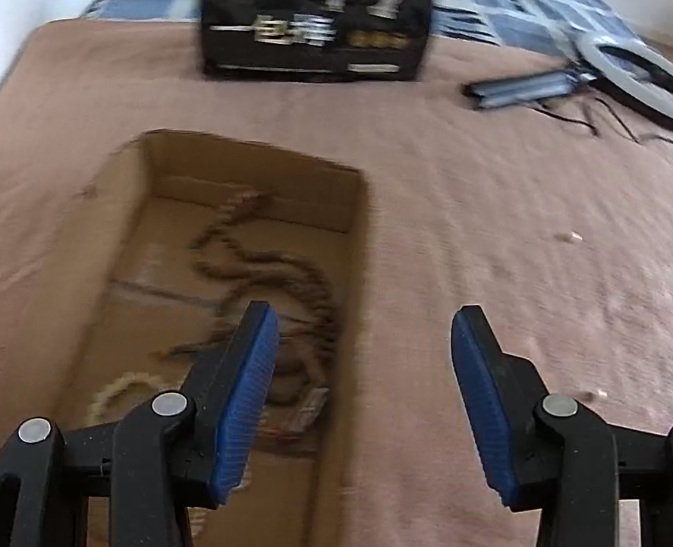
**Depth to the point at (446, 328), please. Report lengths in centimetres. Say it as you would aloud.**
thirty centimetres

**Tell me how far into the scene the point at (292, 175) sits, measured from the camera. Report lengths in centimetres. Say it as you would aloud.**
thirty centimetres

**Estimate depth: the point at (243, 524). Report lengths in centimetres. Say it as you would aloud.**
twenty-two centimetres

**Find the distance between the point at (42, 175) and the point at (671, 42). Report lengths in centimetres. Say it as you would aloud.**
two hundred thirty centimetres

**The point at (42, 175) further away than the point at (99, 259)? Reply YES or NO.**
YES

